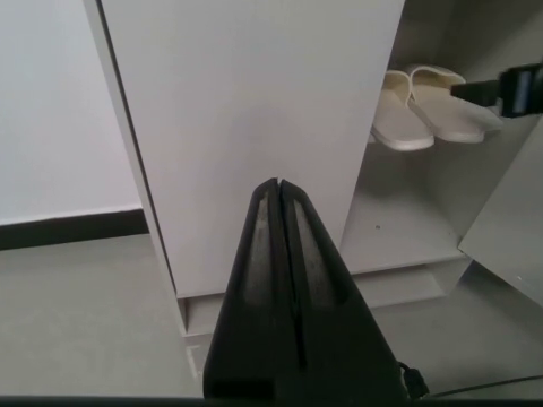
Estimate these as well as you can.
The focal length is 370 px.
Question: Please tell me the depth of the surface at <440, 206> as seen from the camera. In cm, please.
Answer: Around 73.0 cm.

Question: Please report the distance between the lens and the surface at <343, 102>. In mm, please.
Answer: I'd say 396 mm.

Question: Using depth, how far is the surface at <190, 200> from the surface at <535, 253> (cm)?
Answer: The distance is about 51.6 cm.

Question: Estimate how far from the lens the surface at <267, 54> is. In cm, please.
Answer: Close to 34.2 cm.

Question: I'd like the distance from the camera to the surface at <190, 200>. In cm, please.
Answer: I'd estimate 43.6 cm.

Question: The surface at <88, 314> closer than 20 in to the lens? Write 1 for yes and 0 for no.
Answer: 0

